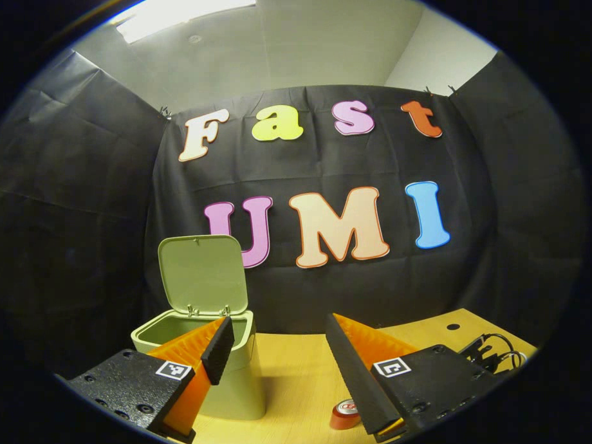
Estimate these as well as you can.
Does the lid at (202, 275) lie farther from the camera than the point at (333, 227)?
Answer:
No
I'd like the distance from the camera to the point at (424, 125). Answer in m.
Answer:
0.72 metres
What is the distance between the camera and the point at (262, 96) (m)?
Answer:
0.85 metres
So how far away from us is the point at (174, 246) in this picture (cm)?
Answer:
37 centimetres
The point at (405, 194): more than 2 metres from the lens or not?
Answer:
No
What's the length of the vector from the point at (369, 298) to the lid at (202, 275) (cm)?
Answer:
60 centimetres
